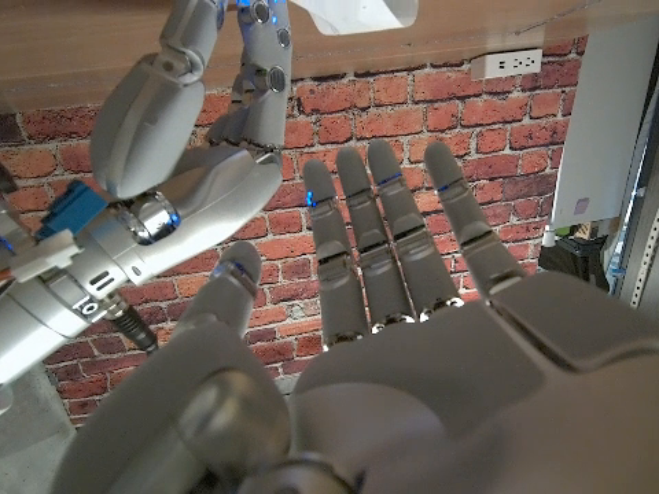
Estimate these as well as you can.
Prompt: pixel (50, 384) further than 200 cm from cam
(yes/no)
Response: No.

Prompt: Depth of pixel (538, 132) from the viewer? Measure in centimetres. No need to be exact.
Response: 81 cm.

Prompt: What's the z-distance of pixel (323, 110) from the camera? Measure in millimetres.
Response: 744 mm.

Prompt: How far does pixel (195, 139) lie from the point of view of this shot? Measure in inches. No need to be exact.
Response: 29 in.

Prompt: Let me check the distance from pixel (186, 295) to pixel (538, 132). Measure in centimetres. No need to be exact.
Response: 107 cm.

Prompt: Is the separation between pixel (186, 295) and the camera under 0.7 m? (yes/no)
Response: No.

